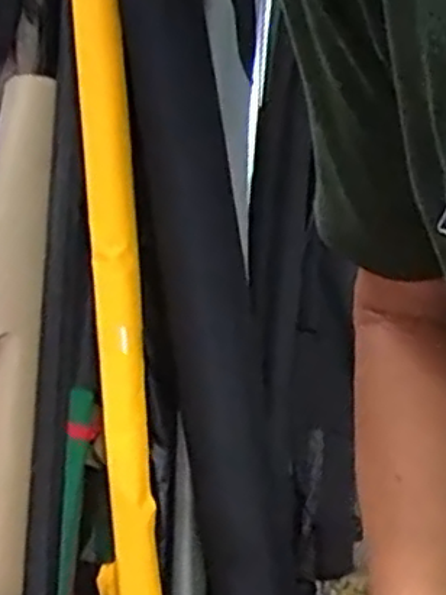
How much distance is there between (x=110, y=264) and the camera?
1.64 meters

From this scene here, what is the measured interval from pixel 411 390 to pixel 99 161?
4.534 ft

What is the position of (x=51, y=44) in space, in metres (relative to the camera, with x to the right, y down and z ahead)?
(-0.361, -0.529, 1.809)

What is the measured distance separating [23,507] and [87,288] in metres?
0.46

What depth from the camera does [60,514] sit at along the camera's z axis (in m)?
1.62

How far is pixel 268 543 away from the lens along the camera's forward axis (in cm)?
176.4

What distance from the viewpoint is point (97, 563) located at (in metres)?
1.64

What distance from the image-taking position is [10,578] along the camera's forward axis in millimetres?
1555

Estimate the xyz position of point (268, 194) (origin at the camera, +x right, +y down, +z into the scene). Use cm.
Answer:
(10.3, -22.9, 189.6)

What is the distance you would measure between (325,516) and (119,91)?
1.03 m

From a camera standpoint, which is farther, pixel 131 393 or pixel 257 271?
pixel 257 271

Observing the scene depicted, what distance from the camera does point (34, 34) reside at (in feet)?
5.96

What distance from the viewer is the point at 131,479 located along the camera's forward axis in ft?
5.05

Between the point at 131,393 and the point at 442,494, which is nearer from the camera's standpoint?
the point at 442,494

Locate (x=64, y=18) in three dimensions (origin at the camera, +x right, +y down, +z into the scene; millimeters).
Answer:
(-330, -577, 1793)

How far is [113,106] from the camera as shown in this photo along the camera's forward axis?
67.45 inches

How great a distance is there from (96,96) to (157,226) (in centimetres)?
28.5

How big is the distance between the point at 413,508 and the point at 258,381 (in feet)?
4.85

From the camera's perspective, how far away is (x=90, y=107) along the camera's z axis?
1701mm

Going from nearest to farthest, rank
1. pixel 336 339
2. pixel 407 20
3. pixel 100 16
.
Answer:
pixel 407 20, pixel 100 16, pixel 336 339

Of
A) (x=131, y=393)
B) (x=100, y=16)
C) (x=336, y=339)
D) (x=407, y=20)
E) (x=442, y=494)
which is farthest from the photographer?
(x=336, y=339)

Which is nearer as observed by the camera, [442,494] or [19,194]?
[442,494]

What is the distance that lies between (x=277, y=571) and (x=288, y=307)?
586 millimetres
